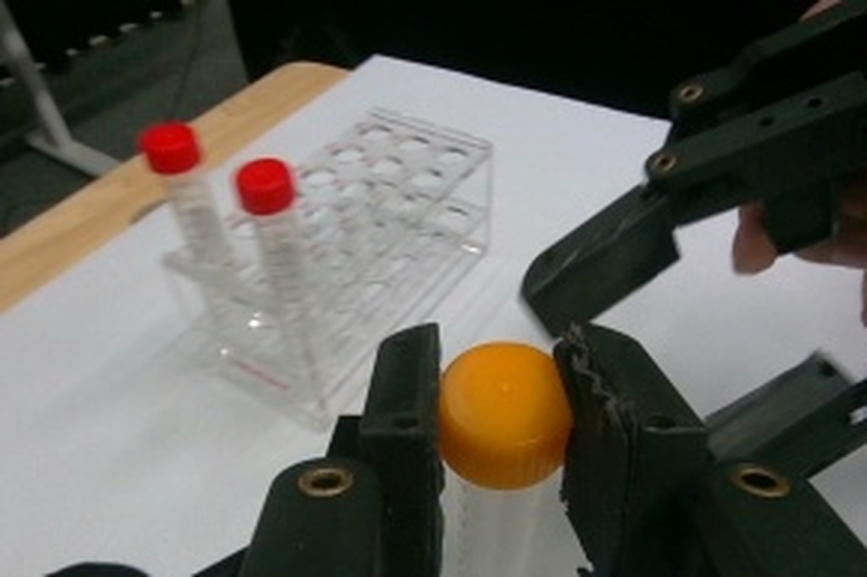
Leave the rightmost of the two items and take the other. Which one gets taken, the red cap near (264, 177) or the orange-capped tube near (500, 396)?
The red cap
Is it correct to say that the red cap near (264, 177) sits farther from the camera than the orange-capped tube near (500, 396)?
Yes
If the red cap near (264, 177) were mistakenly moved to exactly where the orange-capped tube near (500, 396) is, would it shift to the left or right?
Right
Suppose a radar at the camera lens pinged once. Would the echo off the orange-capped tube near (500, 396) arrive before the echo off the red cap near (264, 177)?
Yes
